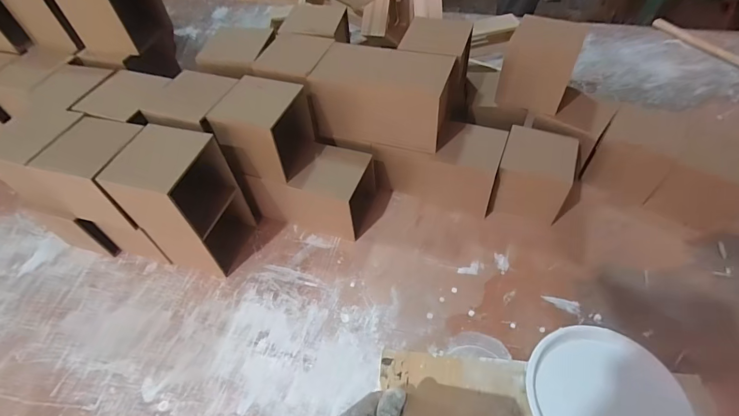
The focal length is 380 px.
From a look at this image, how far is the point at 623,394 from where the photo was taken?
44.6cm

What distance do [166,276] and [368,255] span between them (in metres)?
0.34

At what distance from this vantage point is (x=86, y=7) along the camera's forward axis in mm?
657

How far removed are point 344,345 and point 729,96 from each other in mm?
994

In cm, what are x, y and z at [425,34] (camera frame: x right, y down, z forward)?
(9.6, -29.9, 65.0)

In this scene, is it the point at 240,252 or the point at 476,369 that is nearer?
the point at 476,369

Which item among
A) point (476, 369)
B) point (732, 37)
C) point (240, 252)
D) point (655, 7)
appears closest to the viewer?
point (476, 369)

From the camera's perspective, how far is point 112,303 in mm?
615

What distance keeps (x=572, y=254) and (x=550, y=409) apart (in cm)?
26.8

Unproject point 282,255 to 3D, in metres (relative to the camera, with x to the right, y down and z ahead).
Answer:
(-0.151, 0.083, 0.656)

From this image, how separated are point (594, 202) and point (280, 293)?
573 millimetres

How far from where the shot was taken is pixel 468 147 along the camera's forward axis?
0.63 m

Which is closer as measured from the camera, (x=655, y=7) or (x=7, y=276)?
(x=7, y=276)

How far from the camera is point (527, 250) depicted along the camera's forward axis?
24.82 inches

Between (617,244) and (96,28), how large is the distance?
38.61 inches

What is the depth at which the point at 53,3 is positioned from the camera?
2.025 feet

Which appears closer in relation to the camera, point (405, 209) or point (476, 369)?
point (476, 369)

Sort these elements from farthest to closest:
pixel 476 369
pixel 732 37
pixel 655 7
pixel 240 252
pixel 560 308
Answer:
1. pixel 655 7
2. pixel 732 37
3. pixel 240 252
4. pixel 560 308
5. pixel 476 369

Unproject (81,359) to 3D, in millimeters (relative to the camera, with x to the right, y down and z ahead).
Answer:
(-426, 223, 559)

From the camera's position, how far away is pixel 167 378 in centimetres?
53.6

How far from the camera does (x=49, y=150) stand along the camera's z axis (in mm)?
526

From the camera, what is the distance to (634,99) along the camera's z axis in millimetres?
860

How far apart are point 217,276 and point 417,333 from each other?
342mm
